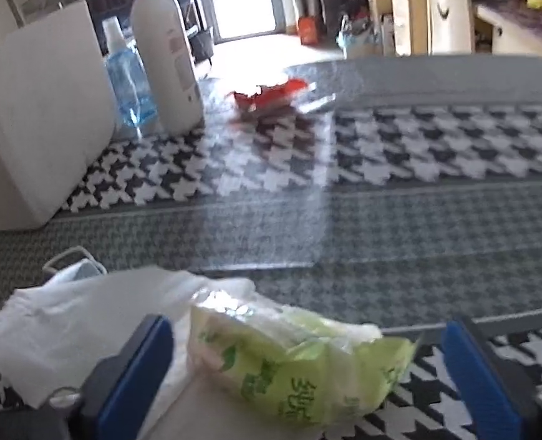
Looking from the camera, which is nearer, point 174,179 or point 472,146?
point 472,146

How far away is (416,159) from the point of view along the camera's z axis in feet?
0.871

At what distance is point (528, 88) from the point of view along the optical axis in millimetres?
335

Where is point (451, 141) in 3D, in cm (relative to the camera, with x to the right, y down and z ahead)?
(14.3, -6.3, 27.6)

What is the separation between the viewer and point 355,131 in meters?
0.311

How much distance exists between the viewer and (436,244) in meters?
0.200

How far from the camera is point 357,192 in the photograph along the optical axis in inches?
9.82

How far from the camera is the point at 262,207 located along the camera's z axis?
25.7 cm

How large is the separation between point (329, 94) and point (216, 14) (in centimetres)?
377.4

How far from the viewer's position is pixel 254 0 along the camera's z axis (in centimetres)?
342.8

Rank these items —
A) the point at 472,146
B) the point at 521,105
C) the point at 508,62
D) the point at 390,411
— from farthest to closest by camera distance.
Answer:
1. the point at 508,62
2. the point at 521,105
3. the point at 472,146
4. the point at 390,411

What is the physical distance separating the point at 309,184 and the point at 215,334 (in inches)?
5.81

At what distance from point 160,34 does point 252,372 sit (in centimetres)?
29.9

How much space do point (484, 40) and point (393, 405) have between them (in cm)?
102.2

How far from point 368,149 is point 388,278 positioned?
0.130 m

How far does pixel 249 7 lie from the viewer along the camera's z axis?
11.417 feet

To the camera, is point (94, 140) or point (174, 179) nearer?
point (174, 179)

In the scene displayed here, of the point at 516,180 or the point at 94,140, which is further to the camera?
the point at 94,140

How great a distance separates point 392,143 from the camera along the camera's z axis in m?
0.288

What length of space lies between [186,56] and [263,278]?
9.54 inches

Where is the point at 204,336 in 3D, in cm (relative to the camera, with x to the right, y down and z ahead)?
(-2.7, 4.6, 14.6)

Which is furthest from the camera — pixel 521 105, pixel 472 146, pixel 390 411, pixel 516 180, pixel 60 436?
pixel 521 105

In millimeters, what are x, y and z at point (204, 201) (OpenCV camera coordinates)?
(-48, -13, 275)
